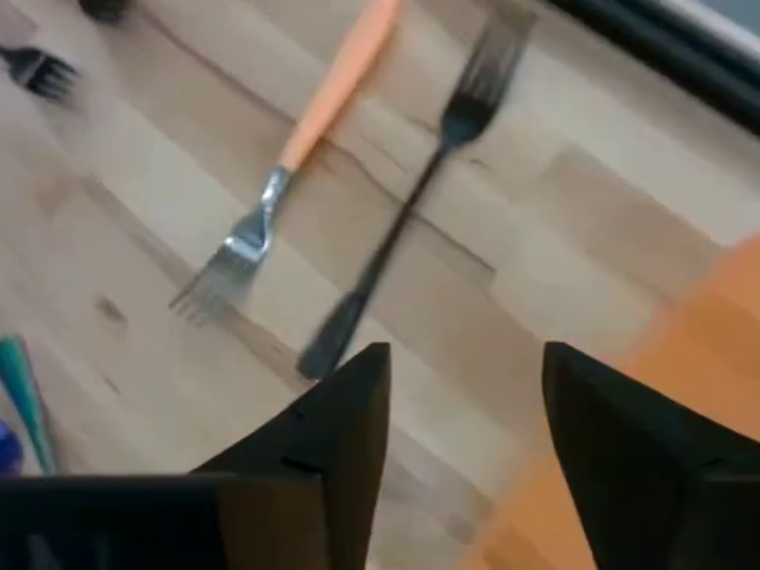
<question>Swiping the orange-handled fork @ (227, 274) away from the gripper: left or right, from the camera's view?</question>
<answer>left</answer>
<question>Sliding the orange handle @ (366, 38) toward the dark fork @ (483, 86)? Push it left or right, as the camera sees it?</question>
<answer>right</answer>
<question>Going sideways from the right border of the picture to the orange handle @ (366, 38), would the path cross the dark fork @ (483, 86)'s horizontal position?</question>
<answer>yes</answer>
